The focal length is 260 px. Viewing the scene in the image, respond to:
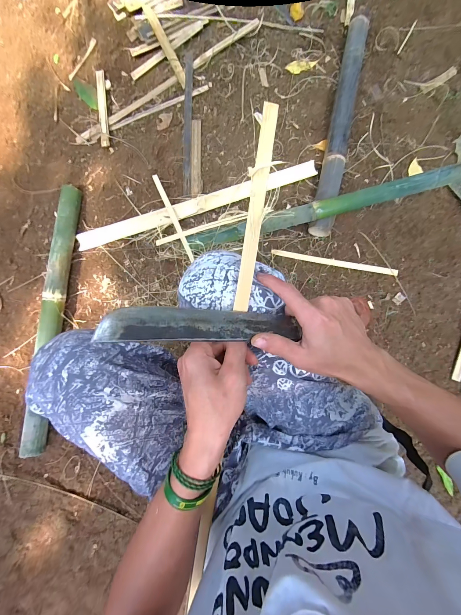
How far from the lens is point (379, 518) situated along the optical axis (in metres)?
0.256

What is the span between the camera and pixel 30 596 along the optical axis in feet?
2.292

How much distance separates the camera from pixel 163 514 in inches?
10.60

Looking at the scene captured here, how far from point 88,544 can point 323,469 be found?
2.412ft

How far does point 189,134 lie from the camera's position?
80.0 centimetres

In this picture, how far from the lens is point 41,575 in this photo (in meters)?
0.703

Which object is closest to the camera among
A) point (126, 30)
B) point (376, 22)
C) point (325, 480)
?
point (325, 480)

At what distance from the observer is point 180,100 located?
0.802m

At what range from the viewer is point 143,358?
37.0cm

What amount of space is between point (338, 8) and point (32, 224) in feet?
4.125

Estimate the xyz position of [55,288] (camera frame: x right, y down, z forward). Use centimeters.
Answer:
(-48.8, -5.2, 73.7)

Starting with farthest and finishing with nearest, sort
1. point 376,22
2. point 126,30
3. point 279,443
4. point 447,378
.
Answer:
point 376,22, point 126,30, point 447,378, point 279,443

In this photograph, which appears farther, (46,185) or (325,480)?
(46,185)

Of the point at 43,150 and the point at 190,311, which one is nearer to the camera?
the point at 190,311

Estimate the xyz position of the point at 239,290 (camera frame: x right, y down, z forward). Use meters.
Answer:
(0.010, -0.020, 0.304)

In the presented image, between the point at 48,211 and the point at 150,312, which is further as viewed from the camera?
the point at 48,211

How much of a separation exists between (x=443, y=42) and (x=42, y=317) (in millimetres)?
1547

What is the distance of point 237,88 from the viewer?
81.7 cm

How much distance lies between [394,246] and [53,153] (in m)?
1.100

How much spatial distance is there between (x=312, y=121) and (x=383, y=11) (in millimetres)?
497

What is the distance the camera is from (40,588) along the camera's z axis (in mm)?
700

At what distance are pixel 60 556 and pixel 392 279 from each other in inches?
46.26

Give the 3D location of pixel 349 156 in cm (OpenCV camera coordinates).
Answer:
(36.7, -46.8, 81.8)
